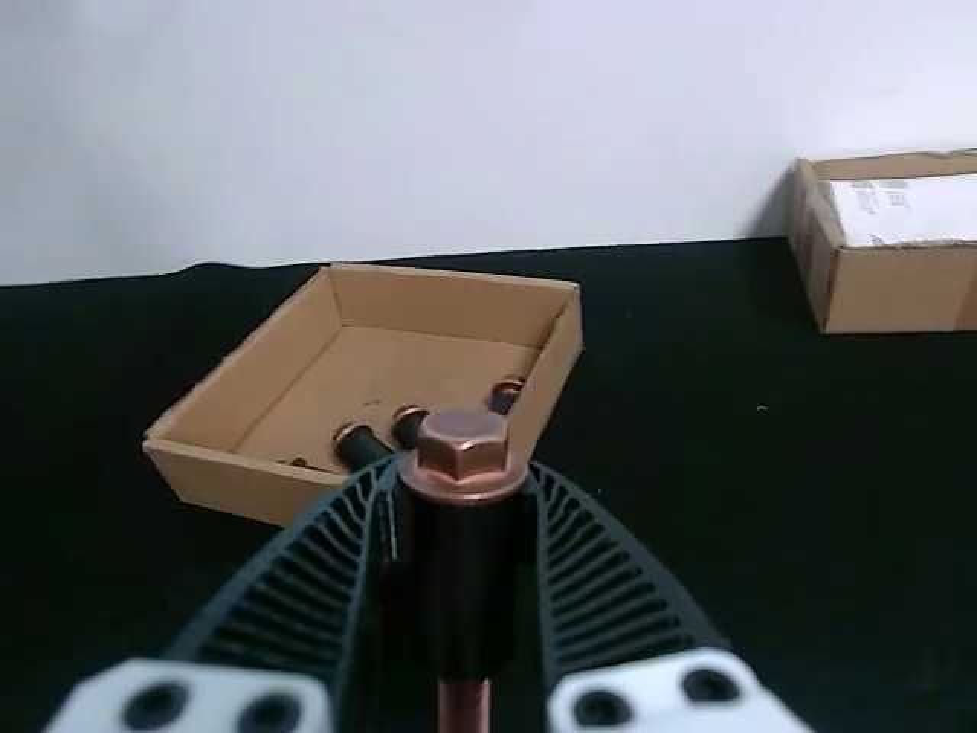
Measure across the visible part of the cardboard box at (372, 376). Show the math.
Actual span ≈ 21.6 cm
Endpoints: (145, 441), (580, 317)
Span in pixels = √((580 - 145)² + (441 - 317)²) = 452 px
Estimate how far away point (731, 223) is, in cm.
45.3
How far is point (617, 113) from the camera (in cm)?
42.3
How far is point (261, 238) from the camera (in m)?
0.520
